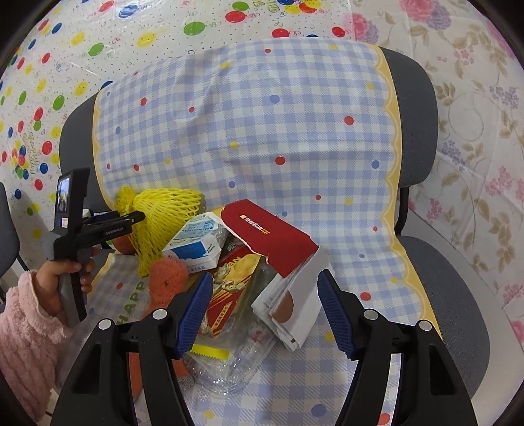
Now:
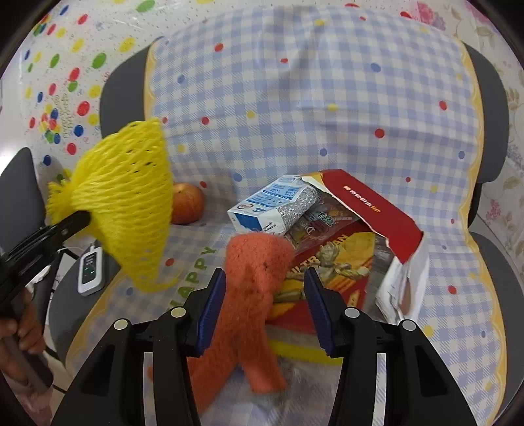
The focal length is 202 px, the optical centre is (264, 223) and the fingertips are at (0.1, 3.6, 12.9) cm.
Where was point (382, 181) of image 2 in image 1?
[291, 202]
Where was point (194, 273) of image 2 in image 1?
[135, 293]
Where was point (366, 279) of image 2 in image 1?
[240, 292]
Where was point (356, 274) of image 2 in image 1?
[234, 288]
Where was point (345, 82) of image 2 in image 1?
[244, 120]
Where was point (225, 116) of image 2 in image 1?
[149, 163]
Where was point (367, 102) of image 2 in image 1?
[265, 134]
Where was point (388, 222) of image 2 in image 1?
[273, 242]
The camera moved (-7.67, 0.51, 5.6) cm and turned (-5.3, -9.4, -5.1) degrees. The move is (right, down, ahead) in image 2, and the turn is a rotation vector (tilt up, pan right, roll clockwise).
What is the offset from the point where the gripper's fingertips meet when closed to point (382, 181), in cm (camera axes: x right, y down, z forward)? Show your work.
Match in image 1: (291, 202)
Lens distortion: too large to triangulate
Estimated depth ≈ 26.9 cm
Right of the camera ≈ 18.3 cm
Down from the camera ≈ -6.5 cm
Offset = (right, down, depth) - fingertips = (18.3, -6.5, 26.9) - (0.1, 3.6, 12.9) = (18.2, -10.1, 14.0) cm
Between the fingers? no
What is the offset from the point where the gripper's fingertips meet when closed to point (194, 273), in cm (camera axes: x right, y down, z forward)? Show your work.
Match in image 1: (135, 293)
Lens distortion: too large to triangulate
Estimated depth ≈ 24.4 cm
Right of the camera ≈ -9.0 cm
Down from the camera ≈ 6.5 cm
Offset = (right, down, depth) - fingertips = (-9.0, 6.5, 24.4) - (0.1, 3.6, 12.9) = (-9.1, 2.9, 11.5) cm
Between the fingers? no
